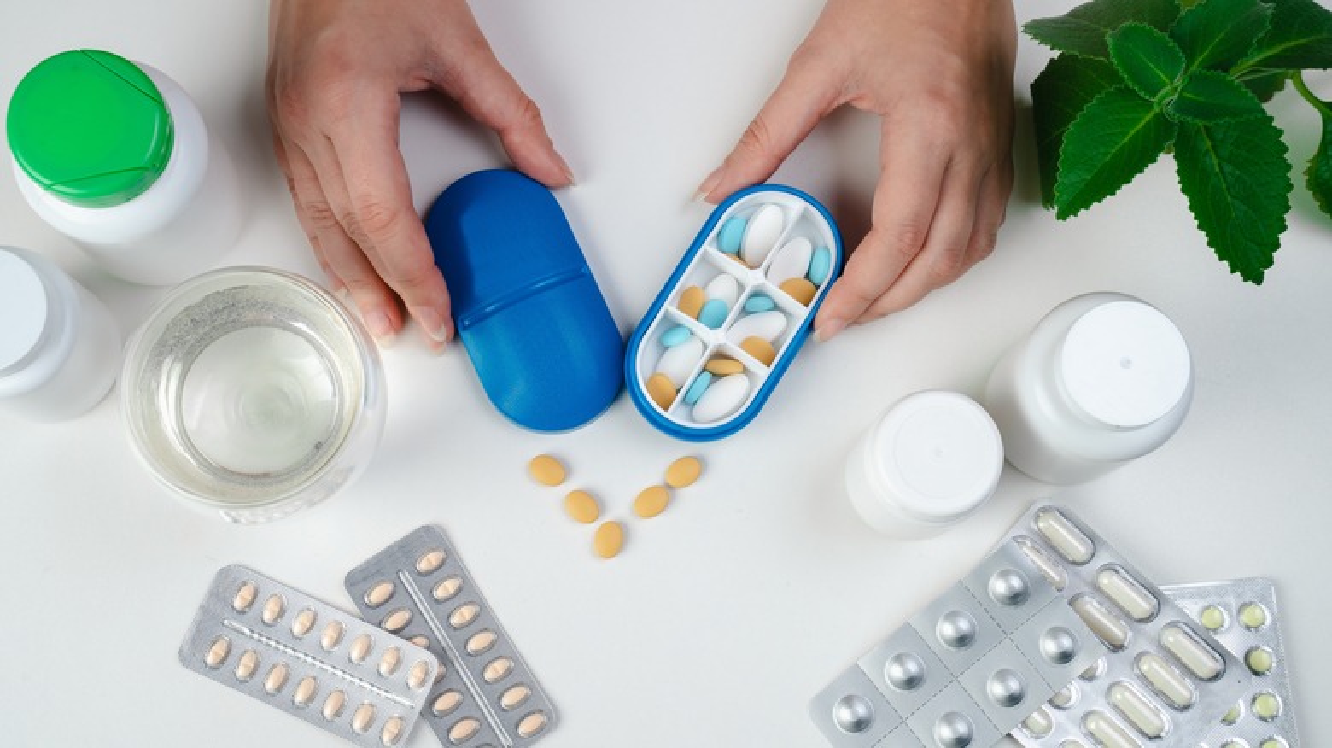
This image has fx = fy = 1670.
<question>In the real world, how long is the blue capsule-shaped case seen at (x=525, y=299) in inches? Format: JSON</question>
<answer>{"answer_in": 3.4}</answer>
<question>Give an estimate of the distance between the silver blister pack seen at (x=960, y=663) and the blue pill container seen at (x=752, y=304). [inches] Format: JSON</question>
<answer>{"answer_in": 5.2}</answer>
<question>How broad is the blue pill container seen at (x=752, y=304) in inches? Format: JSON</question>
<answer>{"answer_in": 1.9}</answer>
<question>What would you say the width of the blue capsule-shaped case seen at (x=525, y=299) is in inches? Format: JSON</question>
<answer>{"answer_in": 1.8}</answer>
